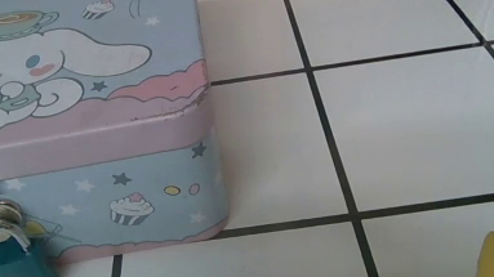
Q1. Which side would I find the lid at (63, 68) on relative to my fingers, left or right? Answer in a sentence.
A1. It's left for the lid at (63, 68).

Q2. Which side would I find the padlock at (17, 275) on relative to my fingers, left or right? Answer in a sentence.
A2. It's left for the padlock at (17, 275).

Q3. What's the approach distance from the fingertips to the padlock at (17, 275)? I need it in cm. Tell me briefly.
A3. Estimated 7 cm.

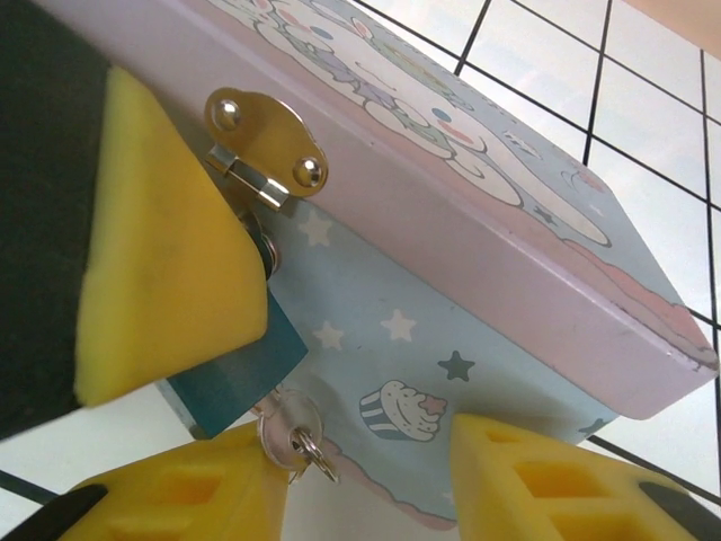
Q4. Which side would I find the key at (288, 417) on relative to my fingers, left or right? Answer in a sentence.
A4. It's left for the key at (288, 417).

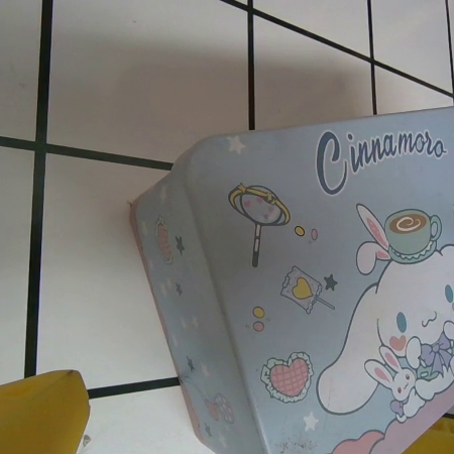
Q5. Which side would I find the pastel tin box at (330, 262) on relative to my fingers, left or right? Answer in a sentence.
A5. It's right for the pastel tin box at (330, 262).

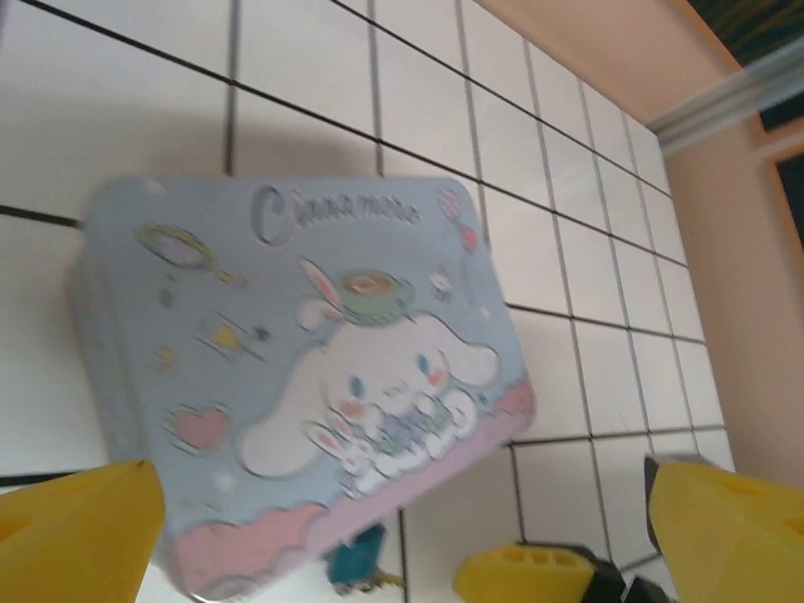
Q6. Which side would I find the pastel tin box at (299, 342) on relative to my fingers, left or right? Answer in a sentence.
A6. It's left for the pastel tin box at (299, 342).

